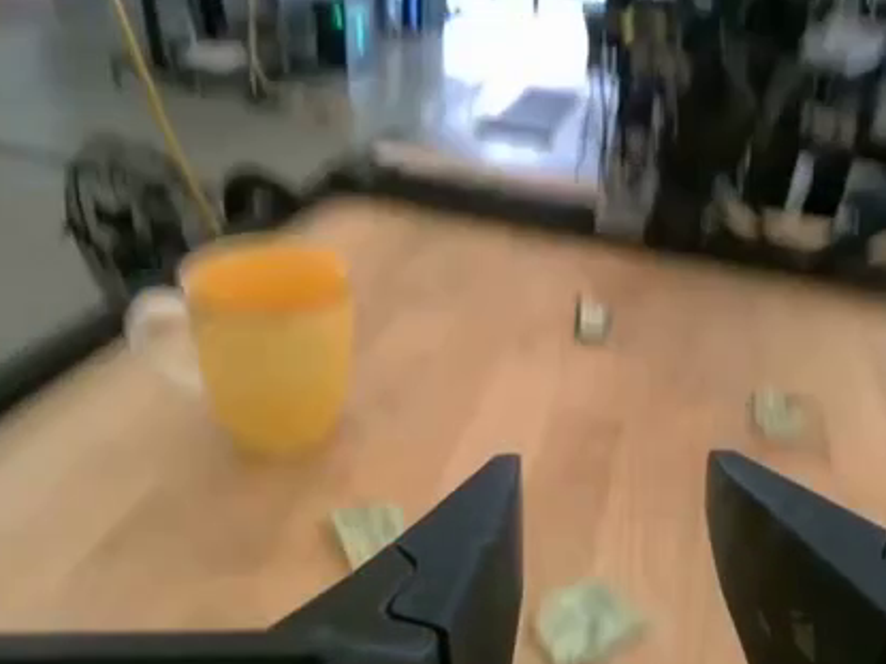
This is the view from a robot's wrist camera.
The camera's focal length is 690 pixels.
**Question:** how far left or right do the fingers have to go to be in line with the cup at column 276, row 359
(in m)
**Answer:** Left 0.148 m

**Question:** How much more must the gripper move forward for its fingers to be level with the cup at column 276, row 359 in m?
**Answer:** 0.231 m

